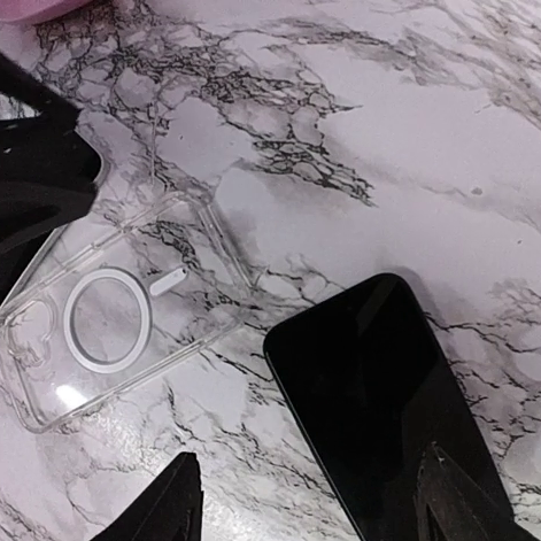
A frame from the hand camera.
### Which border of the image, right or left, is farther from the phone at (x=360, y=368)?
Left.

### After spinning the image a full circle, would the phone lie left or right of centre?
Right.

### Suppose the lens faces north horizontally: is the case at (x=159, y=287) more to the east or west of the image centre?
West.

